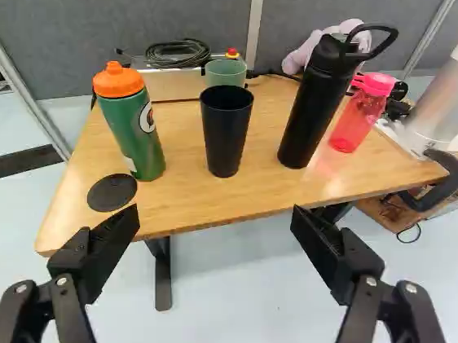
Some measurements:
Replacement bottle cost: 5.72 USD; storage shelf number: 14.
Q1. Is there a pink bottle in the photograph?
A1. Yes, a pink bottle is present in the photograph.

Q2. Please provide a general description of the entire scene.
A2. Several drink containers, including bottles and cups, stand on a table in front of grey partition panels. A coiled dark cable and a few other items lie towards the rear of the table. Two black gripper fingers extend into view from the bottom of the image, above a pale floor.

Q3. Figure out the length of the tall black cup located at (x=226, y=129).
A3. Roughly 18.0 cm.

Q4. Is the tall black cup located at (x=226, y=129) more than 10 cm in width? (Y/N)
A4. N

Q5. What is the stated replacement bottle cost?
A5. The stated replacement bottle cost is 5.72 USD.

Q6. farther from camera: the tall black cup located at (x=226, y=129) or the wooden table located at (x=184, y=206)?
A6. Farther: the wooden table

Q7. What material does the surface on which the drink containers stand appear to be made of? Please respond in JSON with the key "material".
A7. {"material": "wood"}

